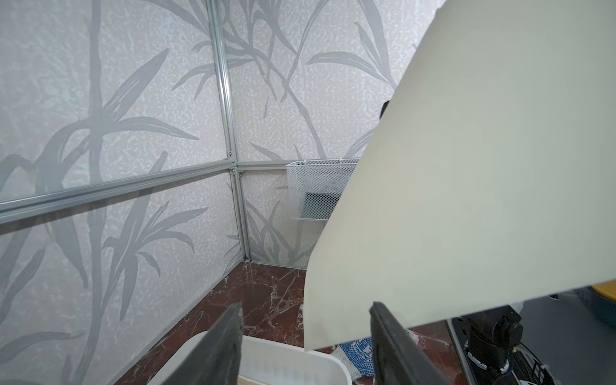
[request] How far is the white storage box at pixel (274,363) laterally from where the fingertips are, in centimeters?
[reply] Looks like 6.5 centimeters left.
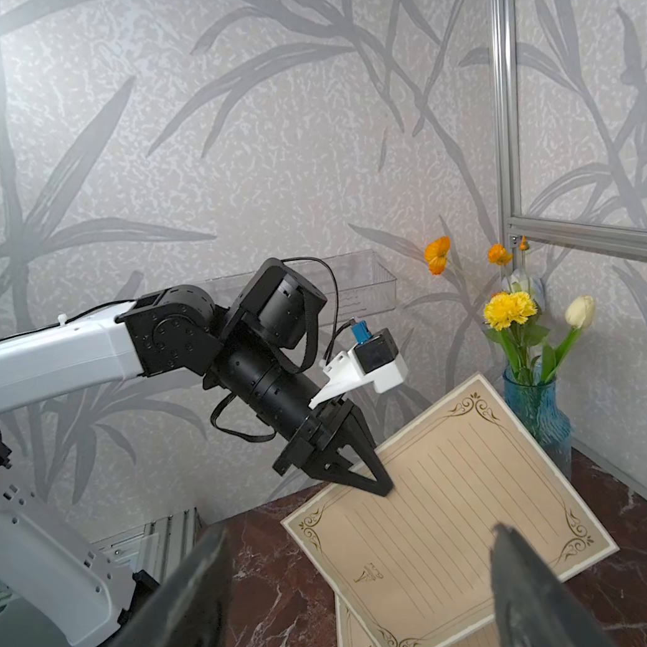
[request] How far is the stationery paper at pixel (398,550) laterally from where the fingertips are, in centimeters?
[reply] Looks like 3.8 centimeters right.
